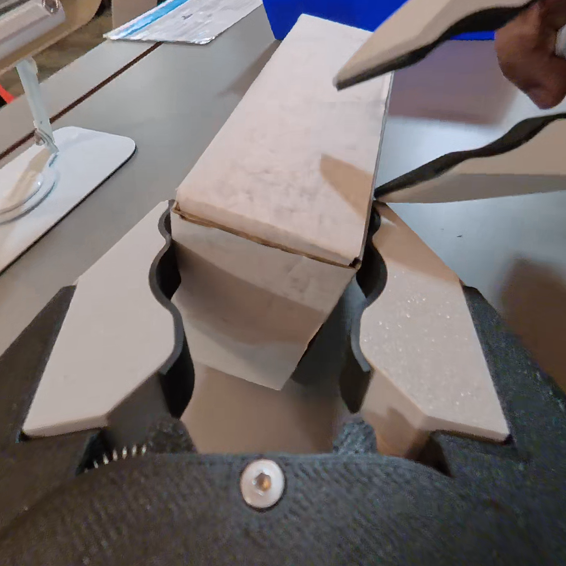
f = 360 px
Tell me how far into the scene the laminated sheet at (187,12) sits, measured from the camera. Report lengths in m. No need to be exact. Reply in plain English. Answer: The camera is 0.59 m from the laminated sheet at (187,12).
Any idea how far the laminated sheet at (187,12) is from the shut white mailer box at (281,139) (m)? No need to be exact. Reply in plain English. Answer: 0.68 m
Please tell me whether the shut white mailer box at (281,139) or the spot at pixel (537,35) is farther from the camera. Reply in plain English. Answer: The spot at pixel (537,35), by depth.
Please report the distance between the lens and the spot at pixel (369,206). Report lengths in m. No need to be exact. Reply in plain English. Answer: The camera is 0.10 m from the spot at pixel (369,206).
How much farther from the viewer is the spot at pixel (210,426) than the spot at pixel (373,171) (m)? No need to be exact. Reply in plain English. Answer: 0.08 m farther.
